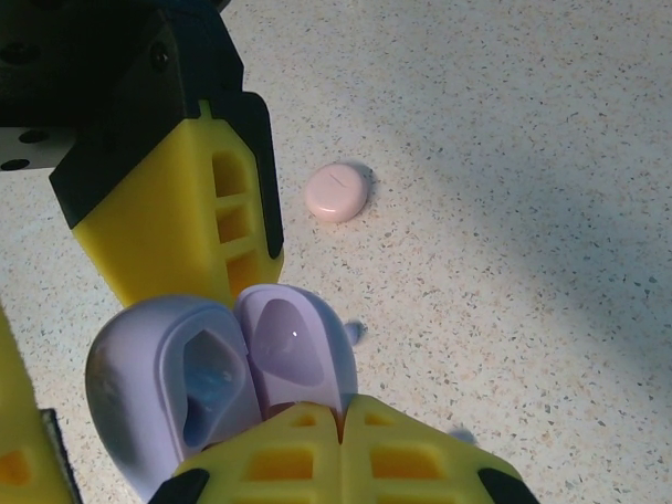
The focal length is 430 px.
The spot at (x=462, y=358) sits 274 mm from the camera.
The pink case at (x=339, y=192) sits 327 mm from the camera.
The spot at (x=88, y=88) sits 95 mm from the camera.
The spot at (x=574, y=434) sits 242 mm from the camera.
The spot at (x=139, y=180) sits 96 mm from the camera.
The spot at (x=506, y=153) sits 331 mm from the camera.
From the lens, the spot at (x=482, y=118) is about 350 mm away.
